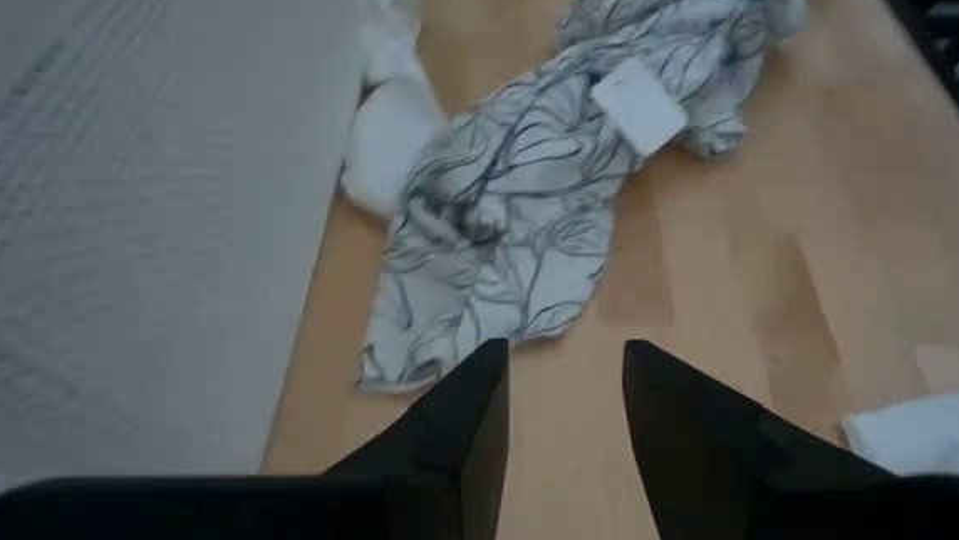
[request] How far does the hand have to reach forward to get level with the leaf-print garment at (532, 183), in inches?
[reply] 7.8 in.
